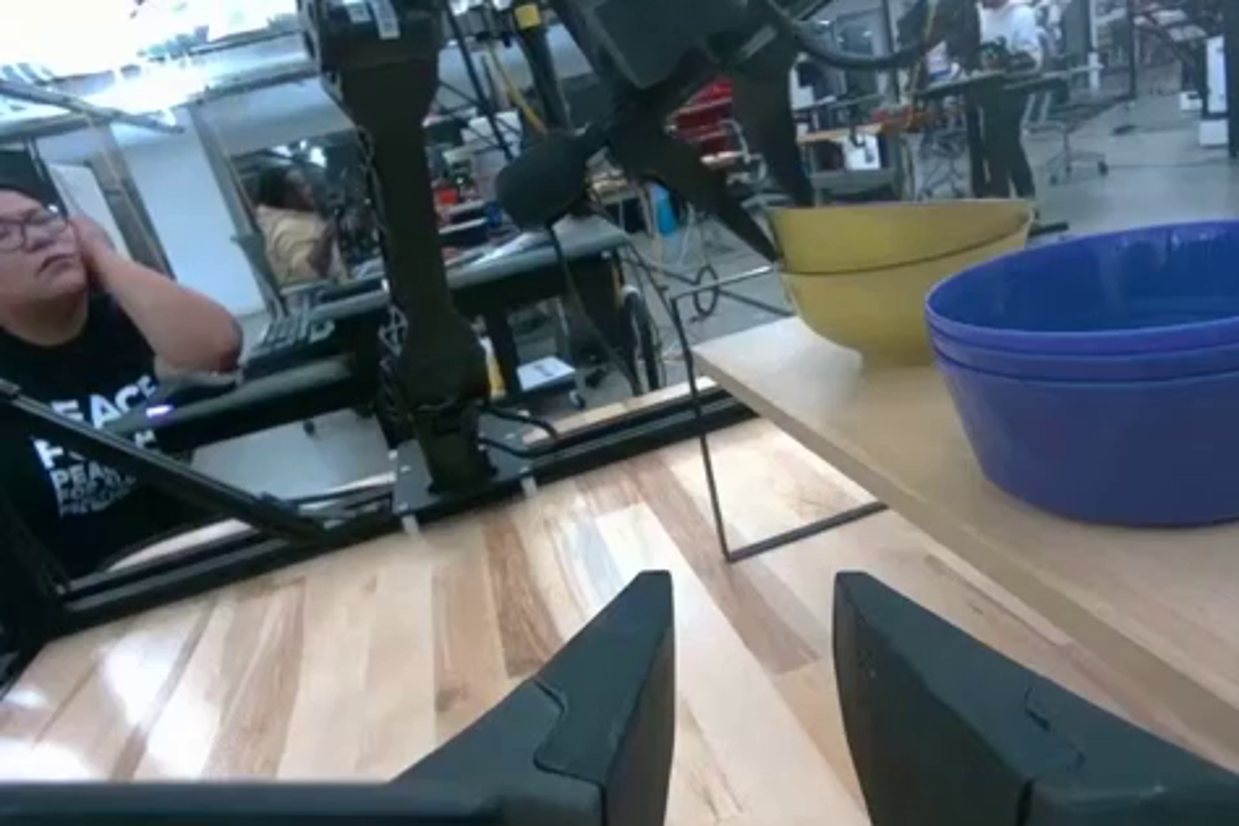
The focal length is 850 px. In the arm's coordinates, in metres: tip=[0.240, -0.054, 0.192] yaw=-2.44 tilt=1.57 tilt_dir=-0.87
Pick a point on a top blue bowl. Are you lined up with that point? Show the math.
Top blue bowl: at (1172, 288)
Spot straight below the gripper: below the image
Gap right in the image ≈ 0.153 m
Gap up in the image ≈ 0.185 m
Image right, in the arm's axes = (cos(yaw), sin(yaw)) = (cos(-2.44), sin(-2.44)) = (-0.764, -0.645)
Image up, in the arm's axes = (-sin(yaw), cos(yaw)) = (0.645, -0.764)
Move = gap right · image right + gap up · image up = 0.153 · (-0.764, -0.645) + 0.185 · (0.645, -0.764) = (0.002, -0.240) m
New position = tip + move = (0.240, -0.054) + (0.002, -0.240) = (0.242, -0.294) m
Length of the move = √(0.002² + (-0.240)²) = 0.240 m
Lined up (within 0.02 m)? 0.240 ≥ 0.02, so no
